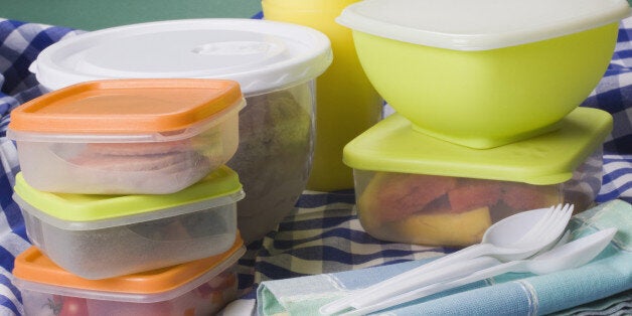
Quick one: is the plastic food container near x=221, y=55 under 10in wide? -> yes
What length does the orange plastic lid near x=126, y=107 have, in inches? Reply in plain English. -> The overall length of the orange plastic lid near x=126, y=107 works out to 5.1in.
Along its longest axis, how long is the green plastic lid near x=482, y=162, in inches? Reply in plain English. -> The estimated length of the green plastic lid near x=482, y=162 is 6.4in.
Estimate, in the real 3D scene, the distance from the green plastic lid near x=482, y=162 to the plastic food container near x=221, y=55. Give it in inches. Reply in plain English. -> Straight-line distance, the green plastic lid near x=482, y=162 to the plastic food container near x=221, y=55: 7.0in.
